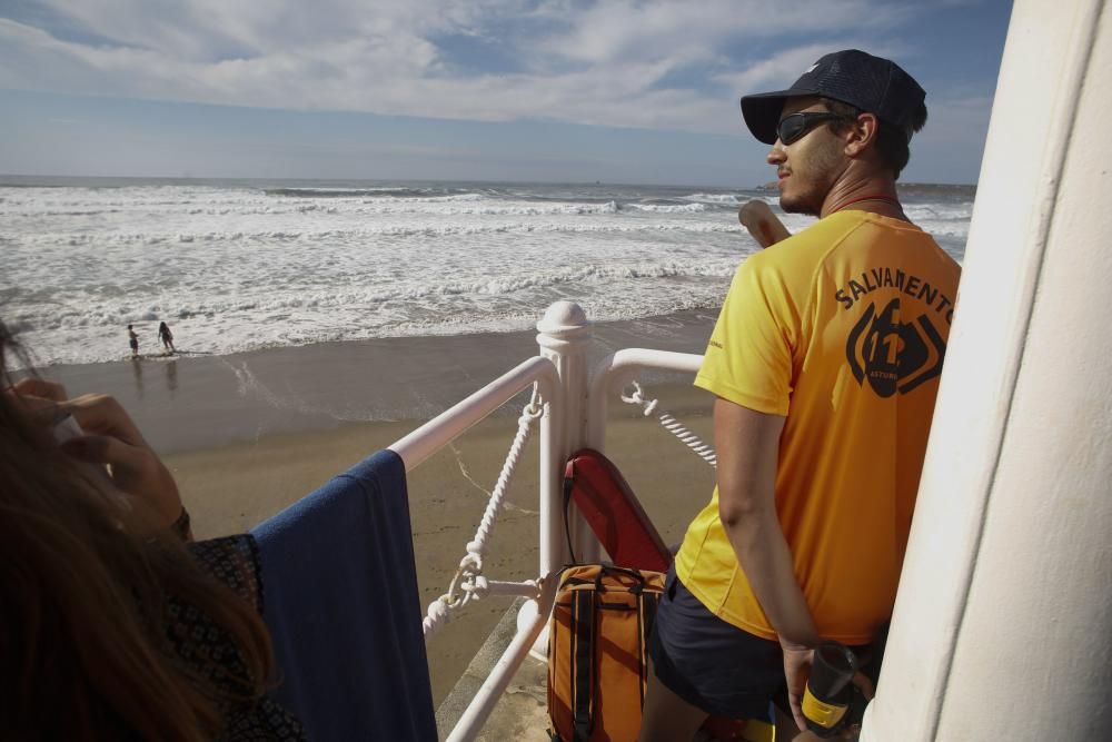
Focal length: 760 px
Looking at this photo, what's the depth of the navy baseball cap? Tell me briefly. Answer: Its depth is about 123.5 cm.
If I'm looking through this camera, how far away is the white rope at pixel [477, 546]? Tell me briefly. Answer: It's 175.0 cm away.
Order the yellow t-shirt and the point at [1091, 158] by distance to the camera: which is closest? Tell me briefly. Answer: the point at [1091, 158]
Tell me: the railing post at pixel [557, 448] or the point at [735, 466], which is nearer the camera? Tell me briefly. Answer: That's the point at [735, 466].
